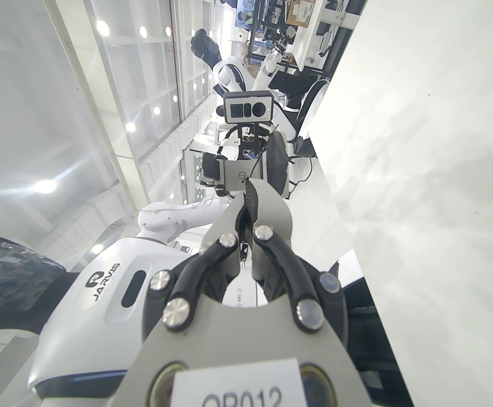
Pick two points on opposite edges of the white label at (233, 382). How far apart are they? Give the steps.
Physical size ≈ 3.3 cm
Edge pixels: (173, 382), (301, 382)
Apparent size = 301 − 173 = 128 px
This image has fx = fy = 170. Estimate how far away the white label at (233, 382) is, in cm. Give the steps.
Distance = focal length × physical size ÷ apparent size = 170 × 3.3 ÷ 128 = 4.4 cm
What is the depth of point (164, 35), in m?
3.967
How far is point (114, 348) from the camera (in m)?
0.273
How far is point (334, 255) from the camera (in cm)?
147.1
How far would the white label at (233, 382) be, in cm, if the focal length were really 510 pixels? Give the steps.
Distance = focal length × physical size ÷ apparent size = 510 × 3.3 ÷ 128 = 13.1 cm
